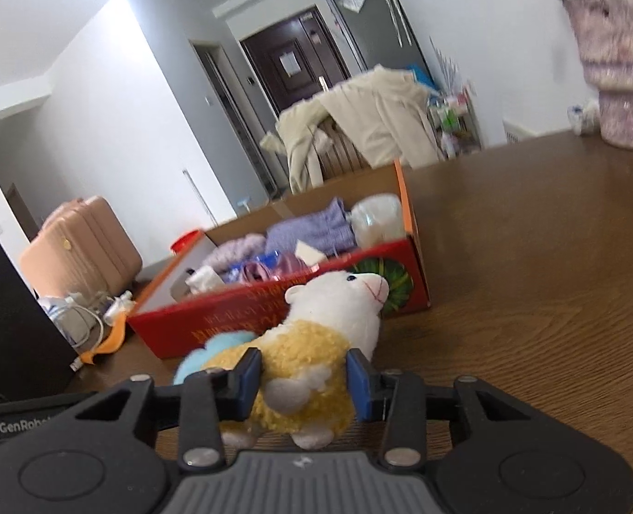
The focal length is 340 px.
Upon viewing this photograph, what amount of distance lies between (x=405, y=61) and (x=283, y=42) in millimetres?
2218

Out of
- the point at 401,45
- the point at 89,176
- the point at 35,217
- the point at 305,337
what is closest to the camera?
the point at 305,337

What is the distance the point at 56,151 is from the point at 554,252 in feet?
13.276

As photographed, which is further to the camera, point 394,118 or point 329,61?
point 329,61

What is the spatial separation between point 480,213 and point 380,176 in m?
0.137

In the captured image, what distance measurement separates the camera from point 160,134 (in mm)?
2565

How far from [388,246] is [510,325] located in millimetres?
108

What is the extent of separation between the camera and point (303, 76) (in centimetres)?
410.1

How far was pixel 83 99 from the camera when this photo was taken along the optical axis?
243.5 cm

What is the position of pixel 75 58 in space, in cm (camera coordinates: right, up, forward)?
(-224.2, 193.9, 221.4)

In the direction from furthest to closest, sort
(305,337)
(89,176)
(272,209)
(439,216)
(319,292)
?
1. (89,176)
2. (272,209)
3. (439,216)
4. (319,292)
5. (305,337)

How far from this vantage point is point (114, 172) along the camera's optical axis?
2.799m

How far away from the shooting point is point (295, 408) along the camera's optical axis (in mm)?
113

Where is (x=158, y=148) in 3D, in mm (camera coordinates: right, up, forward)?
(-1361, 962, 2637)

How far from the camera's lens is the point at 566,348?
173 mm

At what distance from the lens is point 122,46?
7.099 feet

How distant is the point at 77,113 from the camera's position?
2.511 meters

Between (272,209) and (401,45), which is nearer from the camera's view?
(272,209)

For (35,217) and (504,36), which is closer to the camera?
(504,36)

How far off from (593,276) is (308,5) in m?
4.685

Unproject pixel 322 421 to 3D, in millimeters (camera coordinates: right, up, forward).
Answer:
(2, -61, 116)

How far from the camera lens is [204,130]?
2.723 metres

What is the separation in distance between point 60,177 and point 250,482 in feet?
13.449
